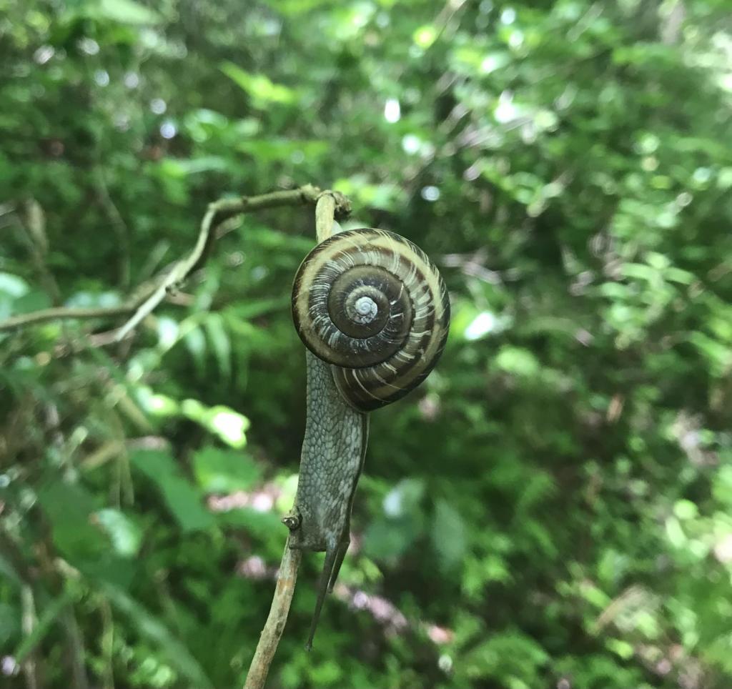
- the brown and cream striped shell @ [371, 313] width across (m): 0.027
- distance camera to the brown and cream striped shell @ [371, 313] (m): 0.115
